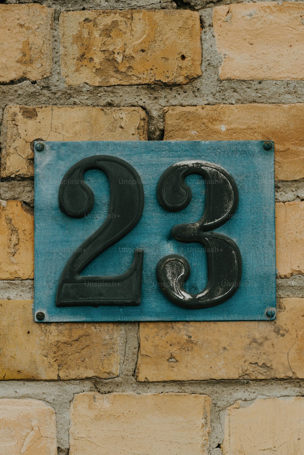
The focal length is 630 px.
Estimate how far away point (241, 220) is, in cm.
53.5
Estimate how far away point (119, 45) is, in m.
0.54
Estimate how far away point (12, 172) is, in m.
0.54
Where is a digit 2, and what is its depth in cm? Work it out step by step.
Position in the image: (104, 235)
Edges: (98, 305), (106, 156)
Size in the image = sqrt((106 - 98)**2 + (305 - 156)**2) = 149 px
Real size ~ 12.6 cm
Distance = focal length * real size / size in the image = 630 * 12.6 / 149 = 53.3 cm
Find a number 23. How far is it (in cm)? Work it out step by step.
Position in the image: (128, 220)
Edges: (64, 212), (228, 237)
Size in the image = sqrt((228 - 64)**2 + (237 - 212)**2) = 166 px
Real size ~ 14.0 cm
Distance = focal length * real size / size in the image = 630 * 14.0 / 166 = 53.1 cm
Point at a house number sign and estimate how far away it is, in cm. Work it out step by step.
Position in the image: (154, 230)
Edges: (36, 232), (273, 230)
Size in the image = sqrt((273 - 36)**2 + (232 - 230)**2) = 237 px
Real size ~ 20.1 cm
Distance = focal length * real size / size in the image = 630 * 20.1 / 237 = 53.4 cm
